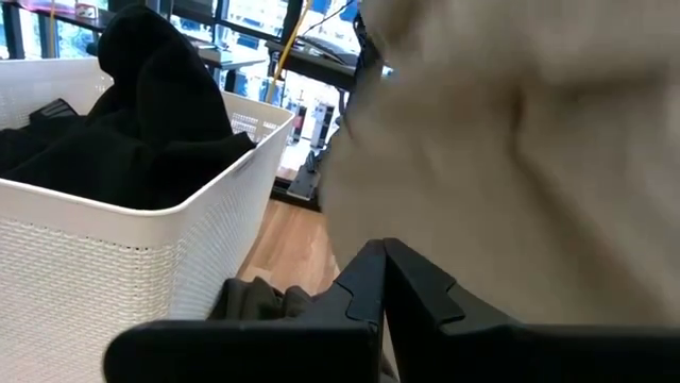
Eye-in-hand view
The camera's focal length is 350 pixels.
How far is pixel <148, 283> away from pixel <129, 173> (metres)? about 0.147 metres
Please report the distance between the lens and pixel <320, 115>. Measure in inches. about 129.7 inches
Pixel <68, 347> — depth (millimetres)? about 255 millimetres
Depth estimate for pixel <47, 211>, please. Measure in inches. about 7.8 inches
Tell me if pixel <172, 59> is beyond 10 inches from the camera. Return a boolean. true
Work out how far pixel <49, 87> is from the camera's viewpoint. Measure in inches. about 16.8 inches
